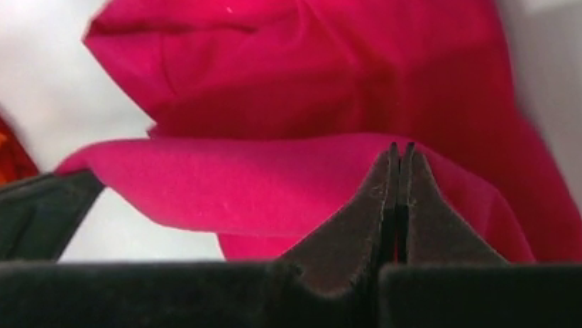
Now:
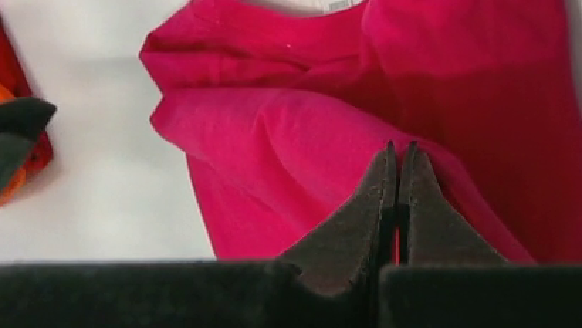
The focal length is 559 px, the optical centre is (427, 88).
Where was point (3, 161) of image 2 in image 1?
moved
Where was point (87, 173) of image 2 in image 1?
hidden
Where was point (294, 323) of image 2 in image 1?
on the gripper
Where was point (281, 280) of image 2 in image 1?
on the gripper
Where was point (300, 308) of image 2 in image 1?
on the gripper
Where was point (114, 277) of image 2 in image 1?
on the gripper
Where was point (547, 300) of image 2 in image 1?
on the gripper
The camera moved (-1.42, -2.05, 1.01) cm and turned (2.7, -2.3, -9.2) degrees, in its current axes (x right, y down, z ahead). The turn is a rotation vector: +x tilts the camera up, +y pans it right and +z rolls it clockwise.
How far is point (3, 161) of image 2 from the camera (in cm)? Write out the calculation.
In image 1: it moved, so can't triangulate
Estimated depth ≈ 25.3 cm
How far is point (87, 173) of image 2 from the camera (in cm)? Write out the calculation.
In image 1: hidden, so can't triangulate
Estimated depth ≈ 46.7 cm
